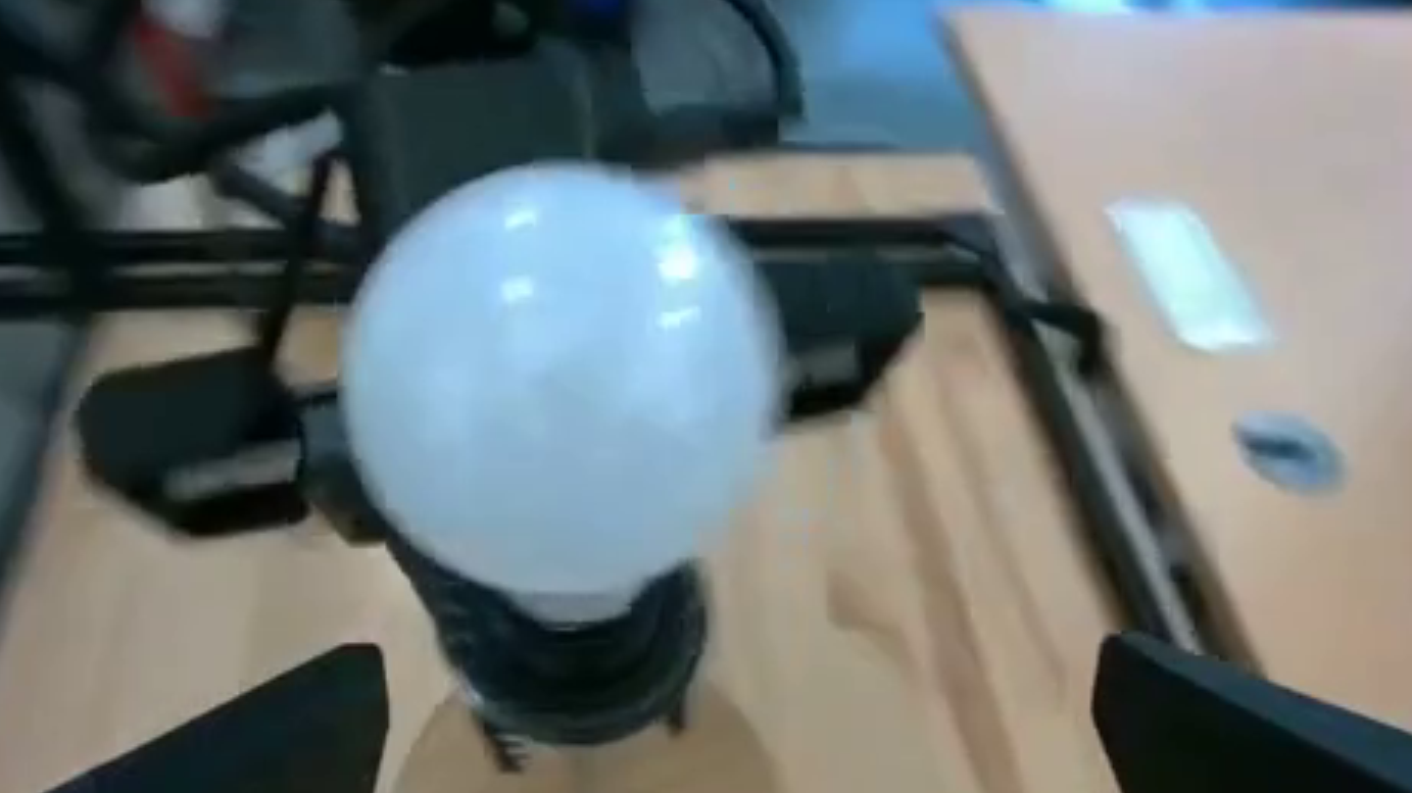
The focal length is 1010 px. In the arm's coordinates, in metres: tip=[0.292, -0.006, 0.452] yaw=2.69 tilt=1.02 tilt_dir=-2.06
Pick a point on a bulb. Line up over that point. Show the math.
Bulb: at (562, 350)
Where the gripper would land: below the image
Offset right in the image: about -0.024 m
Offset up in the image: about 0.034 m
Image right, in the arm's axes = (cos(yaw), sin(yaw)) = (cos(2.69), sin(2.69)) = (-0.900, 0.436)
Image up, in the arm's axes = (-sin(yaw), cos(yaw)) = (-0.436, -0.900)
Move = offset right * image right + offset up * image up = -0.024 * (-0.900, 0.436) + 0.034 * (-0.436, -0.900) = (0.007, -0.041) m
Goal = tip + move = (0.292, -0.006) + (0.007, -0.041) = (0.299, -0.047) m
Length of the move = sqrt(0.007^2 + (-0.041)^2) = 0.042 m
Lined up already (within 0.02 m)? 0.042 >= 0.02, so no
